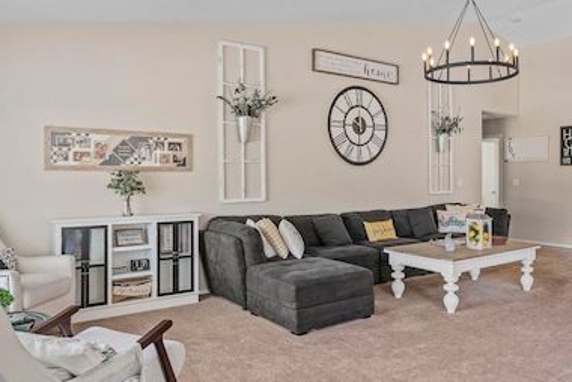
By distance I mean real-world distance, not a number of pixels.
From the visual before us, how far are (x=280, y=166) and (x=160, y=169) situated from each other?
1.39 meters

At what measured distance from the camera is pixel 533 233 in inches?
329

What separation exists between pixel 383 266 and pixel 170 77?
9.87 feet

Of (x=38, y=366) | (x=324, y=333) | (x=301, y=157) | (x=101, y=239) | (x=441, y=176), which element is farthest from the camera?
(x=441, y=176)

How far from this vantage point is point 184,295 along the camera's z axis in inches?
196

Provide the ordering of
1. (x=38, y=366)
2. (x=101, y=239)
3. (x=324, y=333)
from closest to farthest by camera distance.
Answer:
(x=38, y=366), (x=324, y=333), (x=101, y=239)

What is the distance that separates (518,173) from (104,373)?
8.27 metres

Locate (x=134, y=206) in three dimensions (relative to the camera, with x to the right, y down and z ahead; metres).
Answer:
(-1.43, 0.14, 5.01)

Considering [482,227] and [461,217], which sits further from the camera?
[461,217]

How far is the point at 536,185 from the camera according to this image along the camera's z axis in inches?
326

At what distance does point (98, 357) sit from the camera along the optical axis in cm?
217

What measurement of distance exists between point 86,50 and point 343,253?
3137mm

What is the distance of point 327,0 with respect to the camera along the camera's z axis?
15.7 ft

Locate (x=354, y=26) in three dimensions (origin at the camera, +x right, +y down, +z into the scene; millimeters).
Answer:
(911, -2175, 6352)

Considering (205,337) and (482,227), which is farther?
(482,227)

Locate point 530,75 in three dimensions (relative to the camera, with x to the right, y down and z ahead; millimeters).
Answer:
(4381, -2064, 8246)

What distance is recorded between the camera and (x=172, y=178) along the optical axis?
5184mm

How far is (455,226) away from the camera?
649cm

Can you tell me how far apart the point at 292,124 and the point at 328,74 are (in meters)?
0.84

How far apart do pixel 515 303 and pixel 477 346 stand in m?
1.32

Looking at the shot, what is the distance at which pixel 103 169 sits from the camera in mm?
4890

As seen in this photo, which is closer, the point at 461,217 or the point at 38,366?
the point at 38,366

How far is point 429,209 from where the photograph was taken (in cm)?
663
